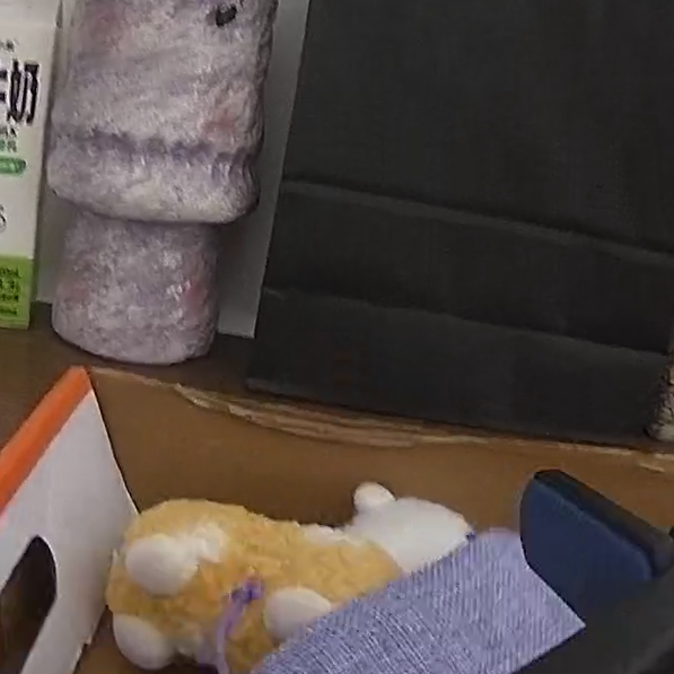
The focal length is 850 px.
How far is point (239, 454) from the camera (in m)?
0.32
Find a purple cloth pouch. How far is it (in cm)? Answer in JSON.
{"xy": [432, 638], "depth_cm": 20.6}
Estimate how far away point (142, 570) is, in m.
0.25
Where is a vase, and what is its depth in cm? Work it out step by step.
Position in the image: (138, 286)
Endpoints: (58, 279), (217, 300)
Size in pixels = sqrt((217 - 58)**2 + (300 - 279)**2) = 160 px
Physical size ~ 10.3 cm
Distance from the camera = focal length * physical size / size in pixels = 850 * 10.3 / 160 = 54.7 cm
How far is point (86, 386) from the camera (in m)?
0.31
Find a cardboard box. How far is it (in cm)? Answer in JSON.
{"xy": [7, 11], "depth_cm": 49.7}
